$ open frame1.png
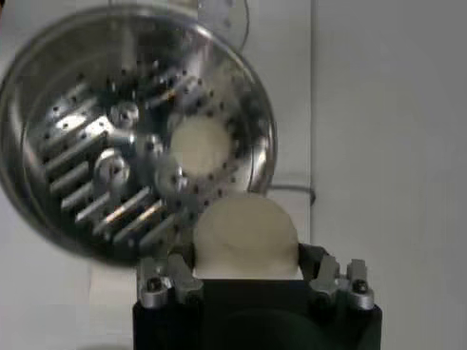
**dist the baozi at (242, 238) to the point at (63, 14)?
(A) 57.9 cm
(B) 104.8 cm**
A

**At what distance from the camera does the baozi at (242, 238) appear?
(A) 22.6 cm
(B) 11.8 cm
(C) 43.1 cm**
A

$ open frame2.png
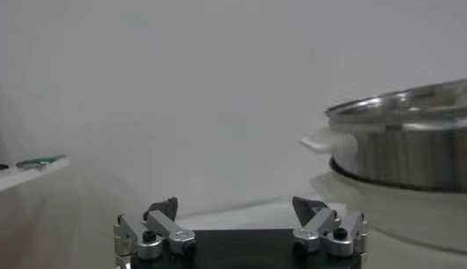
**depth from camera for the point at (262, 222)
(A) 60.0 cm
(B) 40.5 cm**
A

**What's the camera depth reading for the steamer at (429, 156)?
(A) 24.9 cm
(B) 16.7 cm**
A

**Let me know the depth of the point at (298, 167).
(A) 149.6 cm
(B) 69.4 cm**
B

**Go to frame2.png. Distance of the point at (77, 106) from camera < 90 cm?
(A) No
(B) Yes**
B

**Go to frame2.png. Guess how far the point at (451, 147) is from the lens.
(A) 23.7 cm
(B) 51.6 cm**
A

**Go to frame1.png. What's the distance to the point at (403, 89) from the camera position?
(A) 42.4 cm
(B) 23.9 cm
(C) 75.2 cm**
C

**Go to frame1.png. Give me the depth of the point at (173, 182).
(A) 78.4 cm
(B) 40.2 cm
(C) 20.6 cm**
B

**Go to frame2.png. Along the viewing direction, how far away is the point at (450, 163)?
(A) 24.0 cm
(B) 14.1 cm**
A

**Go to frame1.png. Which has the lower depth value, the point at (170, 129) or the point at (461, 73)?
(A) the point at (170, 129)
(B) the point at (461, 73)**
A

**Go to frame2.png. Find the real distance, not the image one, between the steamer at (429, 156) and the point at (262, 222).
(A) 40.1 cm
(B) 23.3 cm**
A

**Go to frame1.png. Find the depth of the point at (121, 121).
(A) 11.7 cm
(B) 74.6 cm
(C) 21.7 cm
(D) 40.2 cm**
D

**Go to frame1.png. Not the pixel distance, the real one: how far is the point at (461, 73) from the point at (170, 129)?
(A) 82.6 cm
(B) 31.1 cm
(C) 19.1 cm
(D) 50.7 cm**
A

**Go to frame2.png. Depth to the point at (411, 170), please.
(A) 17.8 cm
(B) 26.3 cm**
B

